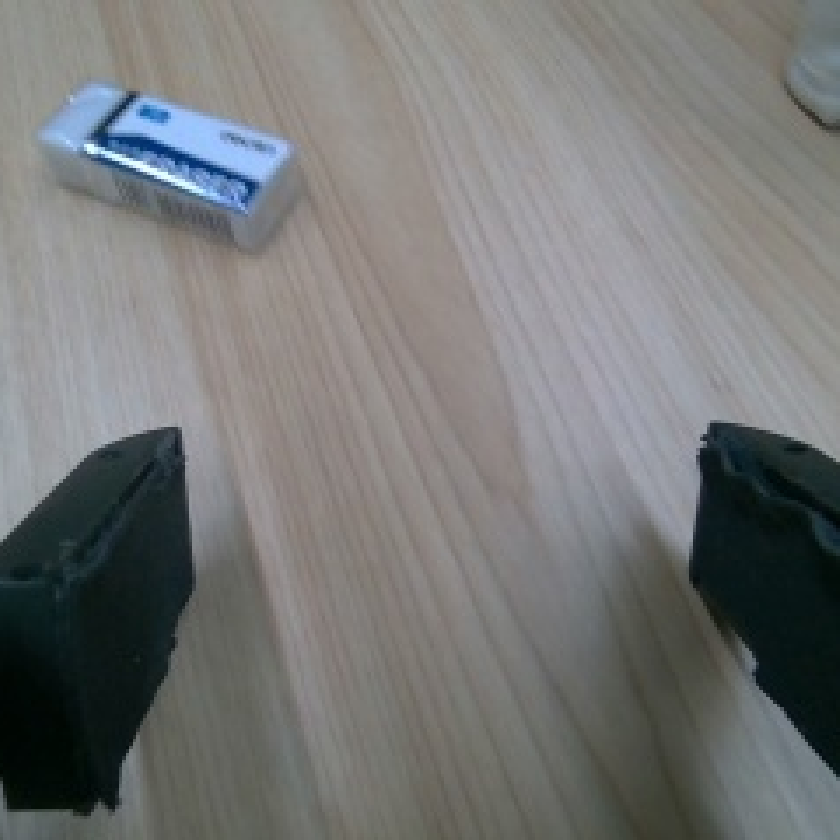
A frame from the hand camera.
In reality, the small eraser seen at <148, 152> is 1.9 centimetres wide.
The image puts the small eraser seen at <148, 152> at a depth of 12.7 centimetres.
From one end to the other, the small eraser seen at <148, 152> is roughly 4.4 centimetres.
